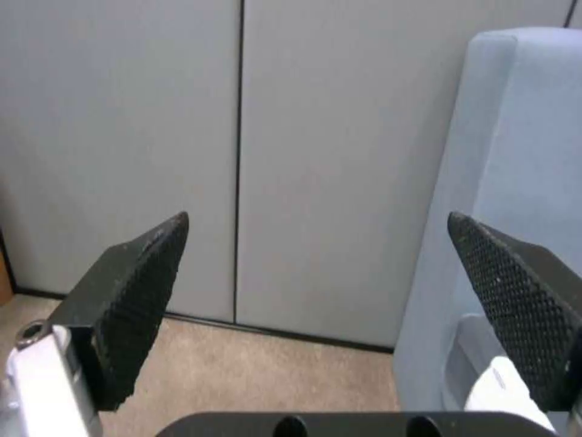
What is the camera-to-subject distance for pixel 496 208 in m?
0.40

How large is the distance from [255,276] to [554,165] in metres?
0.54

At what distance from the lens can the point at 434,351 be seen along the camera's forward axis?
1.623 ft

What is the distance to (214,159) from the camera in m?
0.59

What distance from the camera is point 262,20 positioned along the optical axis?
1.614 ft

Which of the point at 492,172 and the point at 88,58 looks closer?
the point at 492,172

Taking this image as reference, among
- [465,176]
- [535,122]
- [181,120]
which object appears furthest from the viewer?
[181,120]

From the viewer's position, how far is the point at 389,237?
2.015ft

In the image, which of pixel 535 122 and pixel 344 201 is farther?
pixel 344 201

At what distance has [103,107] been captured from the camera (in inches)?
22.29

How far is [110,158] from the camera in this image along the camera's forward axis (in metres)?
0.60

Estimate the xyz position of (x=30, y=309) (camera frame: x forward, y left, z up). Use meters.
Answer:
(0.700, 0.628, -0.166)

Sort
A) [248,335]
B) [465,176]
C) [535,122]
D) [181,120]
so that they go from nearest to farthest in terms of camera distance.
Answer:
1. [535,122]
2. [465,176]
3. [181,120]
4. [248,335]

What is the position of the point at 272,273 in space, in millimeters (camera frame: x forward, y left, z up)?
(674, 44, -95)

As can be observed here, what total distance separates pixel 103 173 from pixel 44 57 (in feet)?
0.60

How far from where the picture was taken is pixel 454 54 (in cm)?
48.6

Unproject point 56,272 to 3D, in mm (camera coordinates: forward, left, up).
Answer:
(723, 585, -102)

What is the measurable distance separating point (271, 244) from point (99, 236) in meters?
0.40

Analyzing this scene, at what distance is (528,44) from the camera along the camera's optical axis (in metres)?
0.37

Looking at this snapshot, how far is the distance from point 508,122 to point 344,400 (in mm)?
497

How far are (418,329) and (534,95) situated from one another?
0.34 m

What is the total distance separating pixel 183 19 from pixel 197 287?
43.4cm
